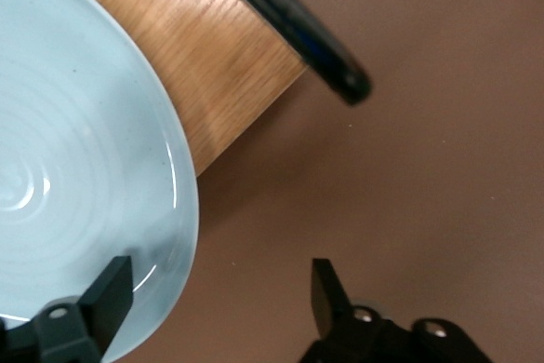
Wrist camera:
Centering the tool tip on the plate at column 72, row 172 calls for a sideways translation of 65 millimeters left.
